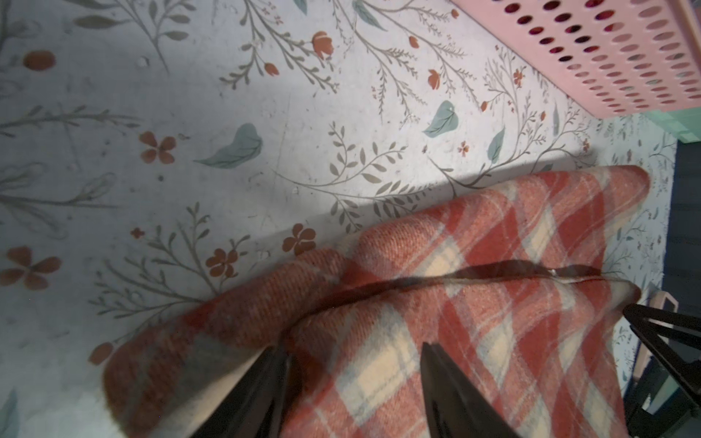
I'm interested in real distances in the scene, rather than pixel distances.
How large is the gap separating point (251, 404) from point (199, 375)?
0.044m

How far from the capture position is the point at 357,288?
0.409 ft

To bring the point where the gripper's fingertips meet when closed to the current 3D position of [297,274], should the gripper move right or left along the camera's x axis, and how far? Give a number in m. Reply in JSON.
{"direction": "left", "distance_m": 0.024}

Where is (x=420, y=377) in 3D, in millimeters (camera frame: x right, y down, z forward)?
(23, 49, 81)

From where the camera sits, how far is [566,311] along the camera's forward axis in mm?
224

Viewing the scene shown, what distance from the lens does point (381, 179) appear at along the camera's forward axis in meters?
0.146

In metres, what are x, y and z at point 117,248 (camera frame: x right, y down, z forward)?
(-0.087, 0.010, 0.092)

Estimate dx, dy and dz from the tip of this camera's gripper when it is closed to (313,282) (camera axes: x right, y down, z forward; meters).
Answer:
(-0.017, -0.023, 0.019)

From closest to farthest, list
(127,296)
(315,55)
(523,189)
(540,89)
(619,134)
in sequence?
(127,296) < (315,55) < (523,189) < (540,89) < (619,134)

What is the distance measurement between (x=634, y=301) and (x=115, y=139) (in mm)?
495

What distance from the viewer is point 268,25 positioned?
0.112 m

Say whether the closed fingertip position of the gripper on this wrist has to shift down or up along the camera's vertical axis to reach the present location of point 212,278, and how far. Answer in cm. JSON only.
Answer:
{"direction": "up", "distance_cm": 2.6}

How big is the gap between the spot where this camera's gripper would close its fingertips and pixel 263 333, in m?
0.038

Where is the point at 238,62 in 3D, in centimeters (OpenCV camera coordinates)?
(-4.8, -6.4, 10.7)

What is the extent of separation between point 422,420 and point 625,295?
0.356 m

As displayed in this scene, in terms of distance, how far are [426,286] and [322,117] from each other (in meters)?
0.107

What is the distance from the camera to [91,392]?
92 mm

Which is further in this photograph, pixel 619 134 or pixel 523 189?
pixel 619 134

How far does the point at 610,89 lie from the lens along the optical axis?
21.5cm

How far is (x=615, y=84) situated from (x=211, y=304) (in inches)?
13.08

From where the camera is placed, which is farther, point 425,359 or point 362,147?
point 362,147

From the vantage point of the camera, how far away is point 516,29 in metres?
0.172

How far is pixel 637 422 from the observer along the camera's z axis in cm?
34.3

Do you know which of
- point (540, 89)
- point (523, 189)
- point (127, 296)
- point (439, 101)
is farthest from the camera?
point (540, 89)

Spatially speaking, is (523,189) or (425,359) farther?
(523,189)

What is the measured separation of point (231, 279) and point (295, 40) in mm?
110

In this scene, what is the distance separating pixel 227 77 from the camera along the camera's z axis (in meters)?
0.106
